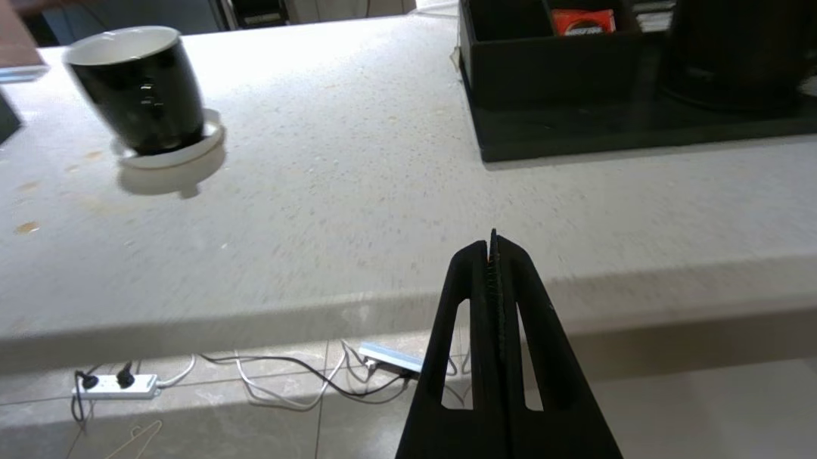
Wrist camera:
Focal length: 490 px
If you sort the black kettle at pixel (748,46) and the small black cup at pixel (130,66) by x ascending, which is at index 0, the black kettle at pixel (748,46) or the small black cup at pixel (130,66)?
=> the small black cup
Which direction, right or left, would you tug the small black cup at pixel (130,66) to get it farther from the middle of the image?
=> left
